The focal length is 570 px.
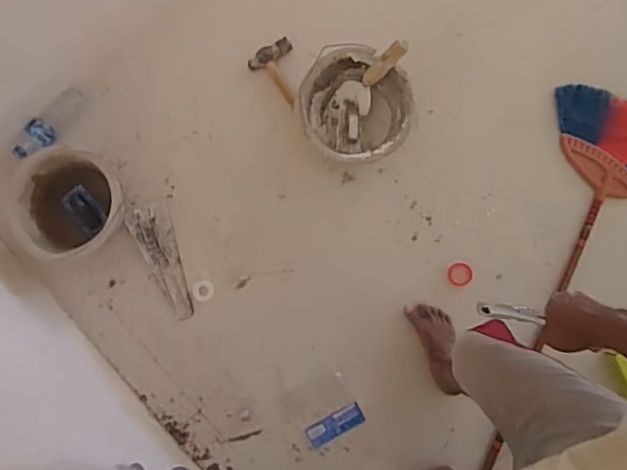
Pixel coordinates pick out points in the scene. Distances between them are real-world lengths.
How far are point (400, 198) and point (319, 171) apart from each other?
21.0cm

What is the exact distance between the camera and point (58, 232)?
1.341m

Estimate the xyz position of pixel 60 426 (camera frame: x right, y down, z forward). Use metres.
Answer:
(-0.495, 0.374, 1.118)

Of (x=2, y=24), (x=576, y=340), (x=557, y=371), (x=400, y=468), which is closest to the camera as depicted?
(x=576, y=340)

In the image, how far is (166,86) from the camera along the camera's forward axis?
138.3 cm

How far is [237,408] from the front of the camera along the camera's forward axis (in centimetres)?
136.1

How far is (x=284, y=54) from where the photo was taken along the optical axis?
4.660ft

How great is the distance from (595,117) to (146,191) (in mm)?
1103

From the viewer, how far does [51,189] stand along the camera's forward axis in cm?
133.0

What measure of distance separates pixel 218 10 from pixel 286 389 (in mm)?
919

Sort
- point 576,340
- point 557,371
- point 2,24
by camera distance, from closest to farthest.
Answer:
point 576,340 < point 557,371 < point 2,24

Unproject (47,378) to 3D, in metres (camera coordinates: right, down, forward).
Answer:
(-0.527, 0.286, 1.132)

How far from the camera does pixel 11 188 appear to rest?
1.281 metres

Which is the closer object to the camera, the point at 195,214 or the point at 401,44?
the point at 401,44

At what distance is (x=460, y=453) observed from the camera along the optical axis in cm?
130.4

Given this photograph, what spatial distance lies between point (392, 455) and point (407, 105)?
2.638 feet

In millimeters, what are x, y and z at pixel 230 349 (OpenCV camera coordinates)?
(-202, 278, 1381)

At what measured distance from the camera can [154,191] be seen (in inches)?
55.78

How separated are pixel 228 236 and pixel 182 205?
0.447 ft

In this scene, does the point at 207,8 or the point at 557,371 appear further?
the point at 207,8

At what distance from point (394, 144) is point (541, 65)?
17.30 inches

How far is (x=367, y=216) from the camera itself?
138.9cm

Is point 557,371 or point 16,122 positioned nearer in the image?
point 557,371
